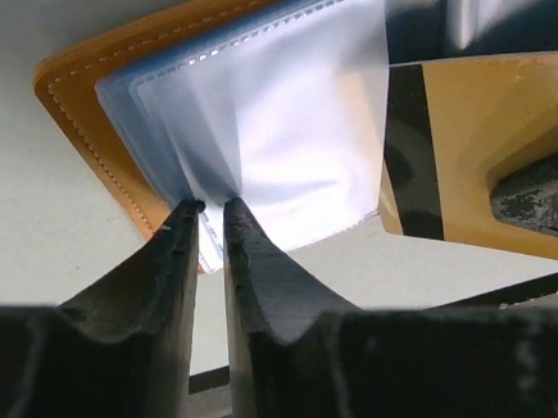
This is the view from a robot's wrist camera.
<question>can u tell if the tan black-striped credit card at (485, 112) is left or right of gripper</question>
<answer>right</answer>
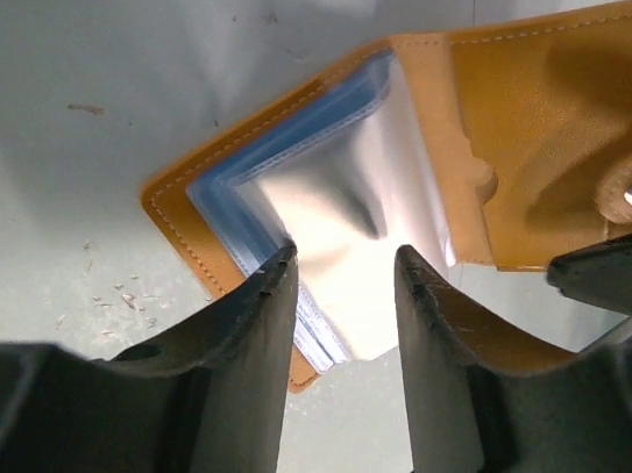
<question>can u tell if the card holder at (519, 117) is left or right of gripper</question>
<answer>right</answer>
